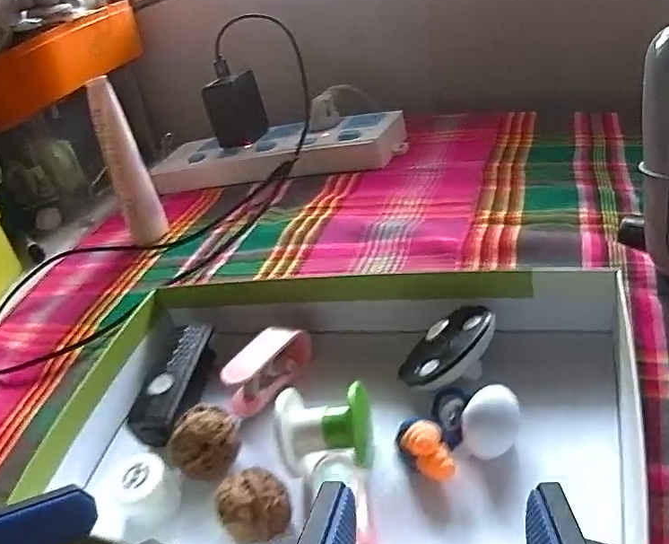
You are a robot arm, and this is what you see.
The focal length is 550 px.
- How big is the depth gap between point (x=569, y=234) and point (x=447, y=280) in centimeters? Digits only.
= 5.9
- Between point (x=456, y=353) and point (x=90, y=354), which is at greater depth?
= point (x=90, y=354)
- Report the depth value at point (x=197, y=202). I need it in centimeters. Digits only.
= 50.1
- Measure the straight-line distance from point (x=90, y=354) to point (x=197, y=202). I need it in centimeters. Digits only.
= 20.4
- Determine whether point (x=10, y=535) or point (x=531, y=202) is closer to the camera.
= point (x=10, y=535)
